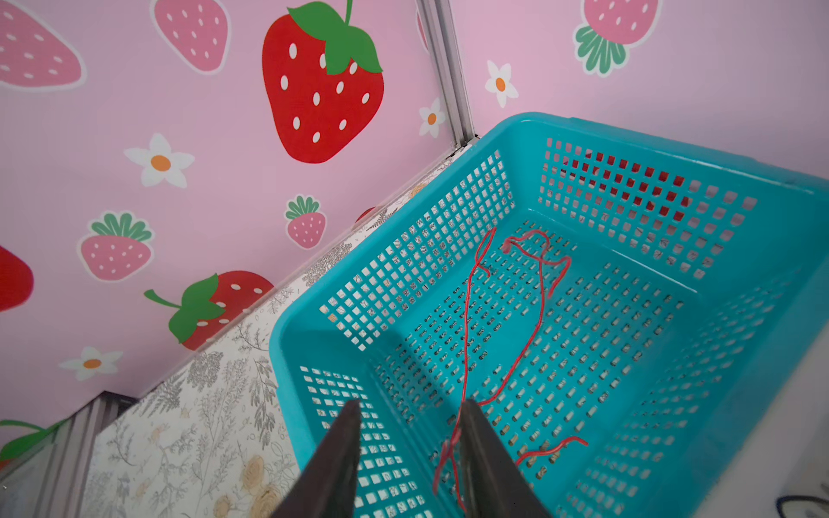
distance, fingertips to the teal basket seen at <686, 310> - 0.285 m
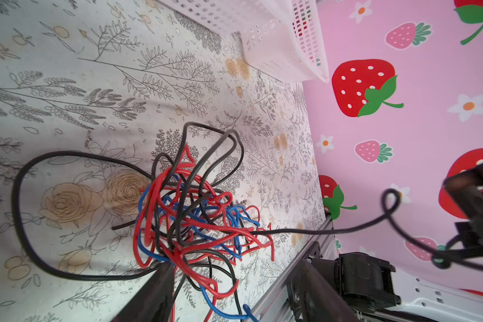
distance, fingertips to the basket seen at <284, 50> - 0.303 m
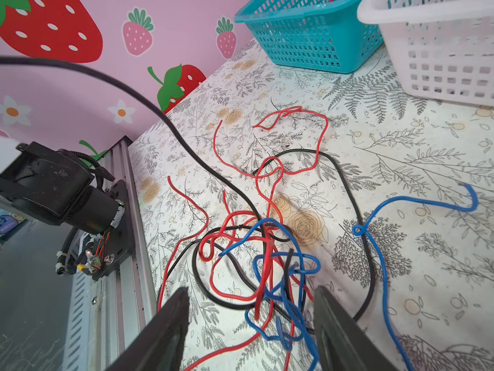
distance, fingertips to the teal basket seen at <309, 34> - 0.326 m
